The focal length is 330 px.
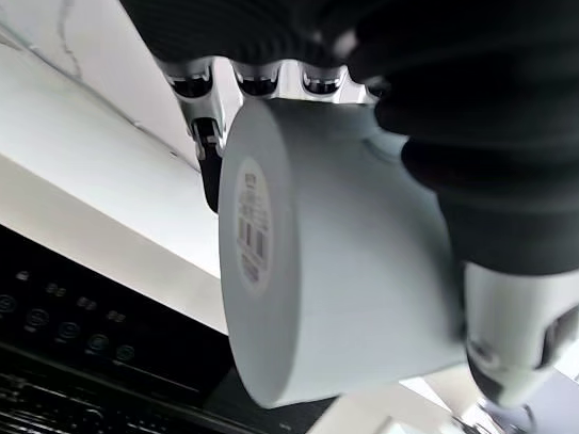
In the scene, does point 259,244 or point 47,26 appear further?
point 47,26

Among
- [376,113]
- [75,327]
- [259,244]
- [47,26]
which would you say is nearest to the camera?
[376,113]

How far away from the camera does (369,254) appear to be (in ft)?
0.237

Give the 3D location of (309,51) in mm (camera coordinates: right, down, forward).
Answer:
(5, -43, 88)

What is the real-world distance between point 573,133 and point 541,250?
2.1 cm

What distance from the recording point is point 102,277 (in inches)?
11.73

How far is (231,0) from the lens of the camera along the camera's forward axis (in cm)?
6.8

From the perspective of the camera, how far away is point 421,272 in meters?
0.075

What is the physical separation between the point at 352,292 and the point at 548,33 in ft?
0.177

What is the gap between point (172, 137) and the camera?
0.754m

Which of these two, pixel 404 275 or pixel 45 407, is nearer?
pixel 404 275

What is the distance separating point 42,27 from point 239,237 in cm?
76.9

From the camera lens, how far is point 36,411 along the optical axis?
12.32 inches

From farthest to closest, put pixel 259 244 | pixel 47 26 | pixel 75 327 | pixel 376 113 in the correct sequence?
pixel 47 26 → pixel 75 327 → pixel 259 244 → pixel 376 113

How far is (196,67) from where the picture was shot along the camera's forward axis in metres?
0.113

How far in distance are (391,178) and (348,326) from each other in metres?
0.036

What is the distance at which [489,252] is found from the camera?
6.1cm

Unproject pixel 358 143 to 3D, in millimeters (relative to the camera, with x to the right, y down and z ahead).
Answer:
(17, -18, 80)

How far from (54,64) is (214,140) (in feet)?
2.286

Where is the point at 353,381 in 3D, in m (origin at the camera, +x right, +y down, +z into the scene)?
(0.016, 0.042, 0.082)

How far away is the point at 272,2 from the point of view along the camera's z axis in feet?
0.213

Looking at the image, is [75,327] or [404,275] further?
[75,327]

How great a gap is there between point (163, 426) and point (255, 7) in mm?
402
